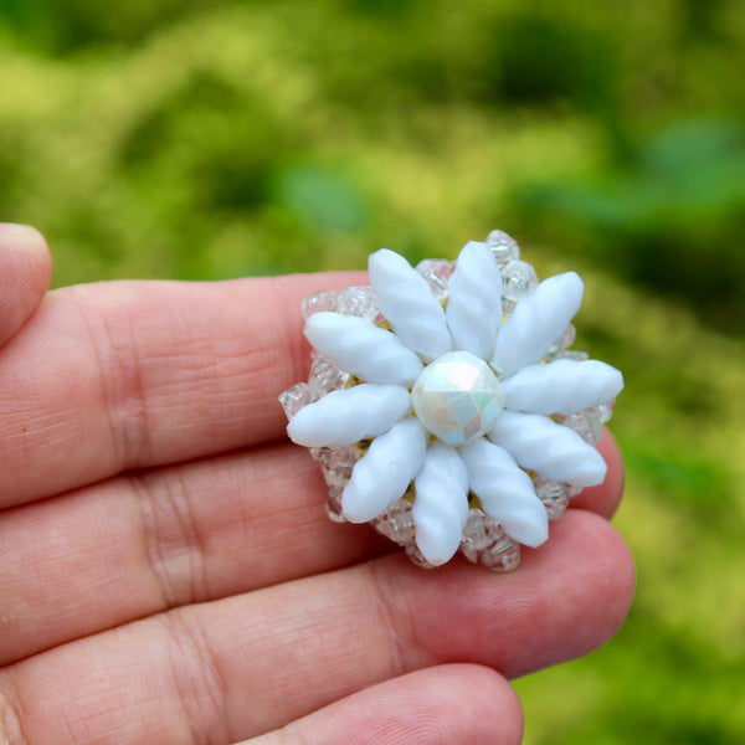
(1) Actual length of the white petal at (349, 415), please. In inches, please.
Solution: It's about 0.5 in long.
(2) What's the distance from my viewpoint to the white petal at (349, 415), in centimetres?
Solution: About 12.9 cm.
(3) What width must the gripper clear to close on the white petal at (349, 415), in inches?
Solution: That'd be about 0.2 in.
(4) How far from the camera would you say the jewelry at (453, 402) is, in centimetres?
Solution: That's 12.8 cm.
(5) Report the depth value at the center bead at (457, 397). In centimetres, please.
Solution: About 12.8 cm.
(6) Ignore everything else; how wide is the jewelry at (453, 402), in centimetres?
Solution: My estimate is 3.2 cm.
